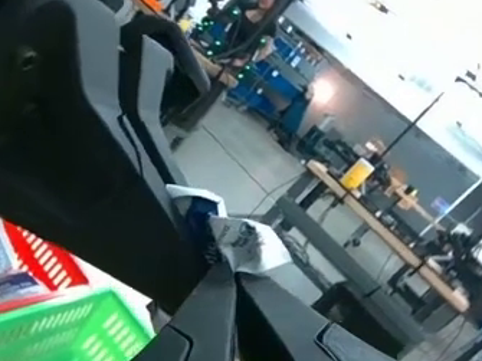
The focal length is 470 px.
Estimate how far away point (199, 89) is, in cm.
20.0
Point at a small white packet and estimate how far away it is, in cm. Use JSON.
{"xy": [251, 246], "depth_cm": 10.4}
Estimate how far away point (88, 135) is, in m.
0.109
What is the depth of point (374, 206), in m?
3.053
